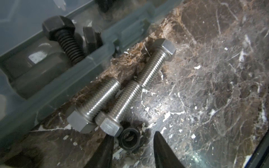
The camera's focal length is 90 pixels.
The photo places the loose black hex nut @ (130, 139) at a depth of 10.2 centimetres.
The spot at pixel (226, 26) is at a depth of 14.0 centimetres.
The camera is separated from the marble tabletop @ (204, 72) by 12.7 centimetres.
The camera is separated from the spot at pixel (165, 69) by 11.6 centimetres.
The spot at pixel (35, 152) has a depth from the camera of 8.6 centimetres.
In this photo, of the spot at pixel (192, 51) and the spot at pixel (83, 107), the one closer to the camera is the spot at pixel (83, 107).
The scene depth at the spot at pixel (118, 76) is 10.5 centimetres.
